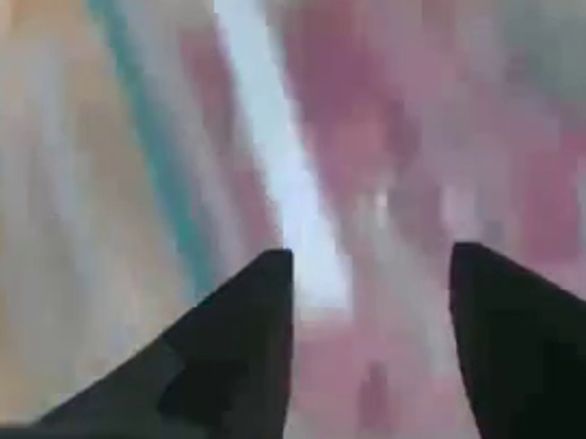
Straight-line distance, the surface at (96,308) to the surface at (303,165)?
A. 0.137 m
B. 0.080 m

B

Can you tell how far the surface at (245,225) is from the camera?
A. 0.069 m
B. 0.126 m
C. 0.230 m

C

Is the surface at (522,236) more distant from the camera than 0.092 m?
A. Yes
B. No

A

Kindly provide the distance between the surface at (245,225) and the surface at (94,200).
A. 0.084 m
B. 0.032 m
C. 0.052 m

C

Quick sanity check: the surface at (96,308) more than 0.51 m out from the camera?
A. No
B. Yes

A

